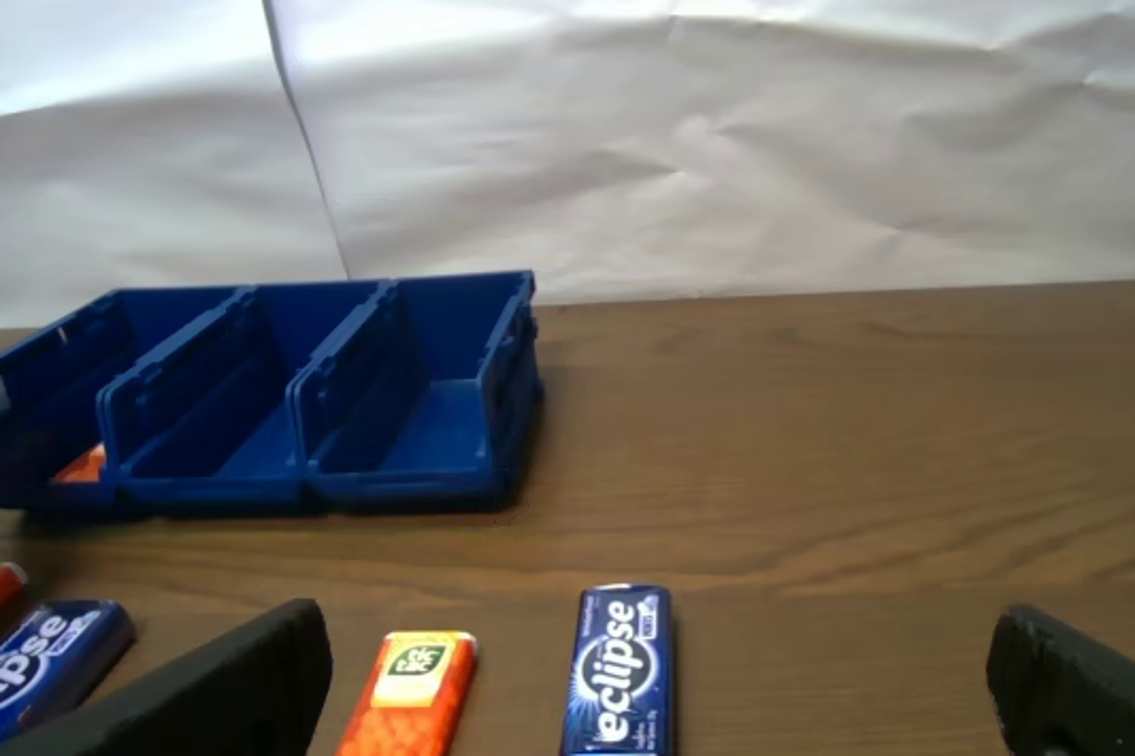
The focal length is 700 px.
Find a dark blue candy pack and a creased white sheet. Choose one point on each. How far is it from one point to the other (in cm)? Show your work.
Dark blue candy pack: at (618, 712), depth ≈ 24.3 cm
Creased white sheet: at (154, 184), depth ≈ 56.2 cm
Difference across the image ≈ 48.8 cm
Depth difference = 56.2 - 24.3 = 31.9 cm
Straight-line distance = sqrt(difference across the image^2 + depth difference^2) = sqrt(48.8^2 + 31.9^2) = 58.3 cm
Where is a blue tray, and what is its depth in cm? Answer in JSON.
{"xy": [250, 414], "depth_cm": 45.5}
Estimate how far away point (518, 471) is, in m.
0.41
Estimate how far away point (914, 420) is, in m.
0.44
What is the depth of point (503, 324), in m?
0.39
